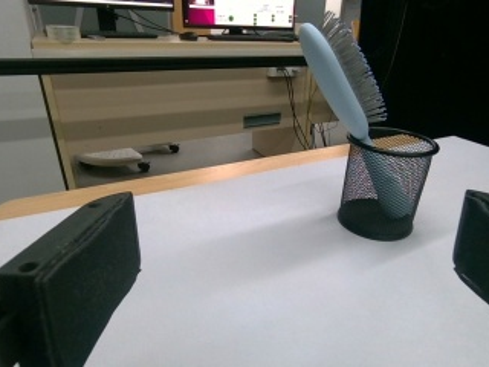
Moving the monitor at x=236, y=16 and the cup only sideways so that one eclipses the other as seen from the camera, which does the eclipsing, the monitor or the cup?
(1) the monitor
(2) the cup
2
With +z pointing forward from the camera, does the monitor have the greater z coordinate compared with the cup?
(1) yes
(2) no
1
To move the view from the cup over to the monitor, should the frame pan left or right?
(1) right
(2) left
2
If the cup shifted slightly right in the frame, would the horizontal distance between the cup and the monitor shrink?
(1) yes
(2) no
2
If you rotated this photo by 180 degrees, would the monitor be the higher of the two, compared with the cup?
(1) yes
(2) no
2
